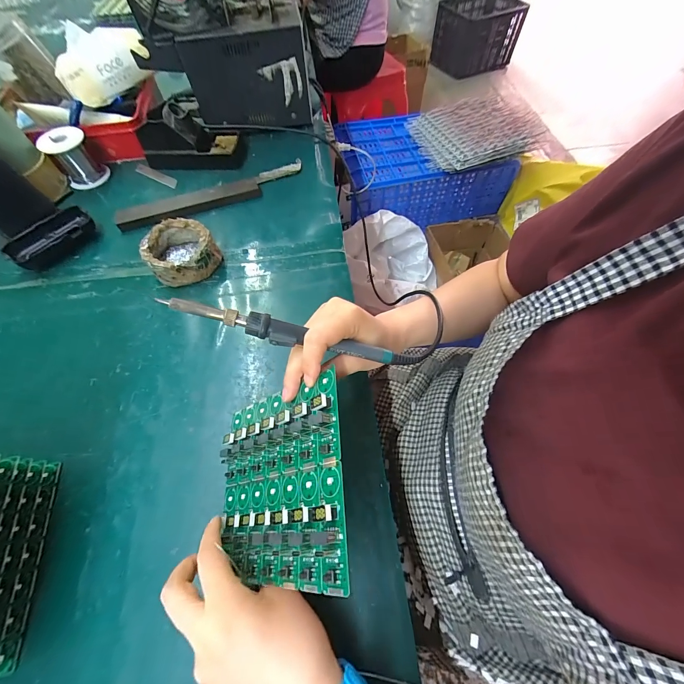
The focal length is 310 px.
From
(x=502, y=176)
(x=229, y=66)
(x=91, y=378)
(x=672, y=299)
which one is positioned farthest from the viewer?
(x=502, y=176)

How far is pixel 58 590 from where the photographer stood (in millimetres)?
254

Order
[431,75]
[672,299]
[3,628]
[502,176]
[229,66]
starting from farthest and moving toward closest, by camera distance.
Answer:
[431,75] → [502,176] → [229,66] → [3,628] → [672,299]

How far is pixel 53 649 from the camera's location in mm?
236

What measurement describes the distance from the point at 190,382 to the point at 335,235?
0.877 feet

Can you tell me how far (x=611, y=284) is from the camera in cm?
18.7

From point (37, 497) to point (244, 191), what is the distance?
0.433 meters

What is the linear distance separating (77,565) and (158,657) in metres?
0.104

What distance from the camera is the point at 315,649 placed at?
0.190m

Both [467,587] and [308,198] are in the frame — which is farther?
[308,198]

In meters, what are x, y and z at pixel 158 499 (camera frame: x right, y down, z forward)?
(-0.169, 0.144, 0.281)

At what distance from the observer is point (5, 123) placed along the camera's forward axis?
420 mm

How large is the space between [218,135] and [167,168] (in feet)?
0.334

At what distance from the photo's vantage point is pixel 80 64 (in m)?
0.447

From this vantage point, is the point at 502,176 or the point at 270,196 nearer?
the point at 270,196

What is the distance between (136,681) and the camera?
0.222 metres

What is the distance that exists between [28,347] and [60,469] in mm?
162

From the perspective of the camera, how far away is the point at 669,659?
13.0cm

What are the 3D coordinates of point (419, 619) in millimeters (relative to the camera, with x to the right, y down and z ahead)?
(77, 275, 304)

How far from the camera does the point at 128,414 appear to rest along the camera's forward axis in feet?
1.051

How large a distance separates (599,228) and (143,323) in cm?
45.3

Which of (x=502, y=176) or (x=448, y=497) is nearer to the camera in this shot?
(x=448, y=497)

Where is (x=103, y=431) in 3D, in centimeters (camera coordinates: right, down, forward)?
(-24.3, 9.1, 31.3)
